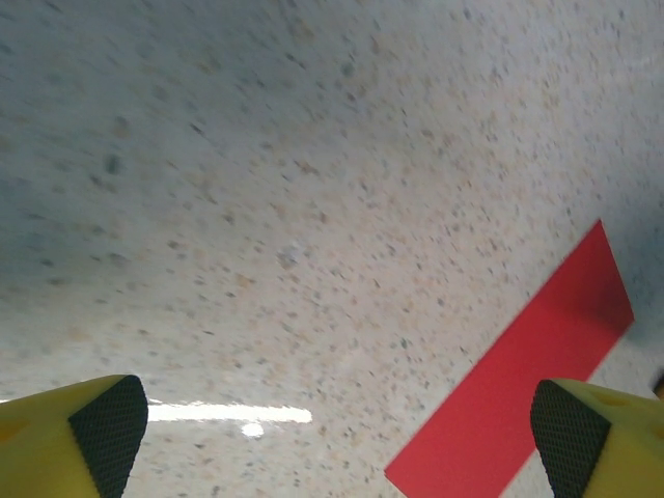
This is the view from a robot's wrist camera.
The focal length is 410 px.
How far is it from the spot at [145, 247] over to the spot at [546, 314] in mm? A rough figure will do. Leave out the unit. 215
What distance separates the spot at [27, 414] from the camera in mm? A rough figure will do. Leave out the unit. 72
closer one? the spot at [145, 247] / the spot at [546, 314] spot at [145, 247]
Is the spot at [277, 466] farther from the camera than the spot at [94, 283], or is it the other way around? spot at [277, 466]
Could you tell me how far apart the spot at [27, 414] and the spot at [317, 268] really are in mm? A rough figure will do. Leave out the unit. 101
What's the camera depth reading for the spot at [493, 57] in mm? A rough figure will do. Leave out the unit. 177
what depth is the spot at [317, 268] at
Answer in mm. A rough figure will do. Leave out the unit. 156
